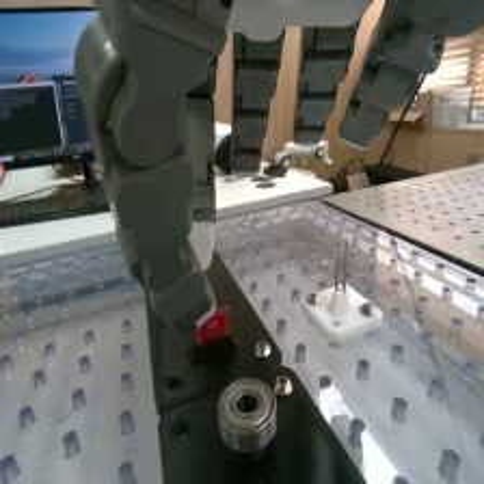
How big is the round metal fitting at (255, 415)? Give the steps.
Actual size ≈ 2.1 cm
Edge pixels: (219, 415), (275, 415)
Apparent size = 275 - 219 = 56 px
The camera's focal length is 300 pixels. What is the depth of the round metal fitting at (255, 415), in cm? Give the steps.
Depth = focal length · actual size / apparent size = 300 · 2.1 / 56 = 11.2 cm
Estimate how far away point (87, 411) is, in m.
0.150
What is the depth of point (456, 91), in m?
2.444
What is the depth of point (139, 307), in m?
0.228
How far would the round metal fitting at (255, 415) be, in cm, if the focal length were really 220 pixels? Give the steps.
Depth = focal length · actual size / apparent size = 220 · 2.1 / 56 = 8.2 cm
